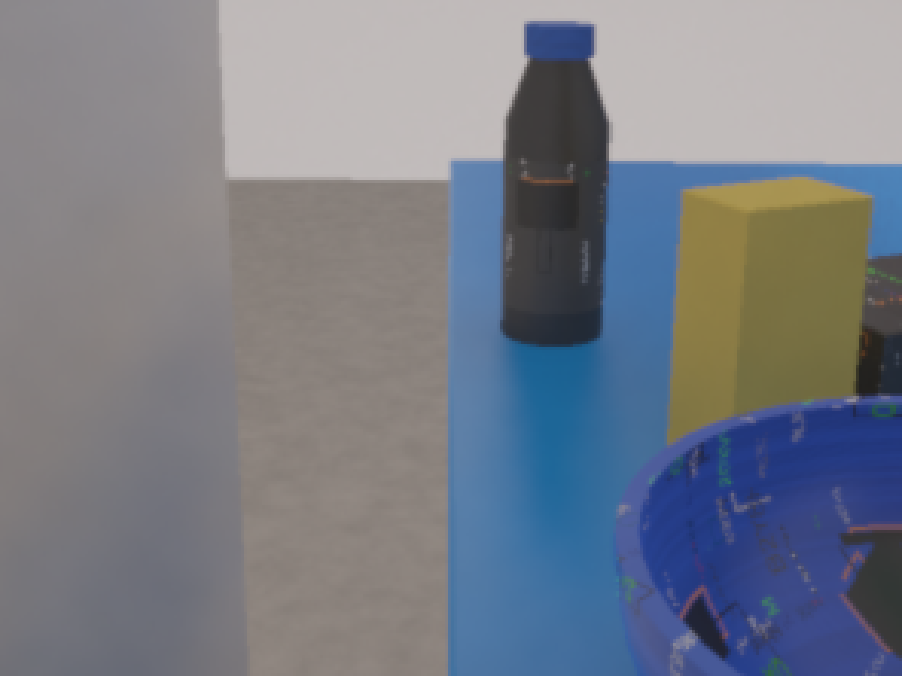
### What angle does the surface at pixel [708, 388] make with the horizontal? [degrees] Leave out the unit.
90

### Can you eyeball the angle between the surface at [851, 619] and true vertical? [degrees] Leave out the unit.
48

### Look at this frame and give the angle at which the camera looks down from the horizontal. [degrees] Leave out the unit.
19

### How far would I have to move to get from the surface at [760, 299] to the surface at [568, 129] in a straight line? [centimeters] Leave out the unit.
14.7

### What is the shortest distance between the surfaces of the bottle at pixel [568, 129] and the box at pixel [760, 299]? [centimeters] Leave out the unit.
10.7

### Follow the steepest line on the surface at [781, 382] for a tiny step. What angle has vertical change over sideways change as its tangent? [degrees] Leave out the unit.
90

